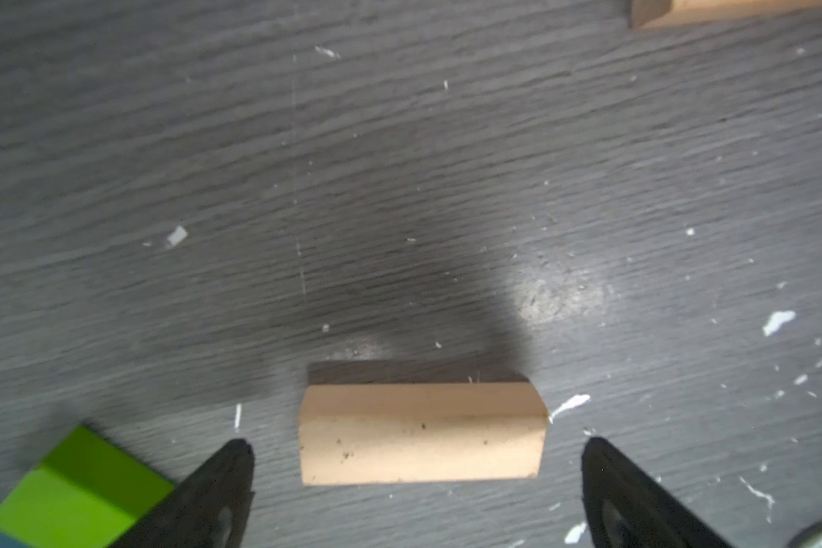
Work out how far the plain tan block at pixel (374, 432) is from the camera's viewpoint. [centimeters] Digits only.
10
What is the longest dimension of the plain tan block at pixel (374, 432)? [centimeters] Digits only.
7
